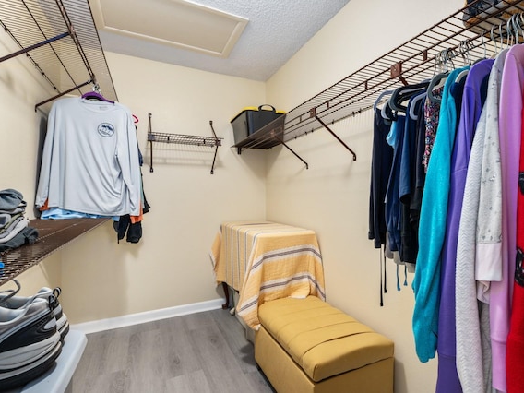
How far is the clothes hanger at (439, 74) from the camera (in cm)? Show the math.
Edge pixels: (446, 49), (432, 102)
Actual span ≈ 16.1 cm
Span in the image = √((446 - 432)² + (102 - 49)²) = 55 px
Focal length ≈ 280 px
Distance from the camera = focal length · actual span / span in the image = 280 · 16.1 / 55 = 82.0 cm
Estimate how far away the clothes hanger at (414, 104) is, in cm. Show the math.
Edge pixels: (424, 92), (412, 119)
Actual span ≈ 9.7 cm
Span in the image = √((424 - 412)² + (119 - 92)²) = 30 px
Distance from the camera = focal length · actual span / span in the image = 280 · 9.7 / 30 = 90.5 cm
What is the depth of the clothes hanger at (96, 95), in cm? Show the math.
Edge pixels: (81, 97), (115, 102)
Actual span ≈ 24.3 cm
Span in the image = √((115 - 81)² + (102 - 97)²) = 34 px
Distance from the camera = focal length · actual span / span in the image = 280 · 24.3 / 34 = 200.1 cm
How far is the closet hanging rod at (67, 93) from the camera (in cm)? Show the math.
Edge pixels: (34, 108), (93, 79)
Actual span ≈ 39.3 cm
Span in the image = √((93 - 34)² + (108 - 79)²) = 66 px
Distance from the camera = focal length · actual span / span in the image = 280 · 39.3 / 66 = 166.7 cm
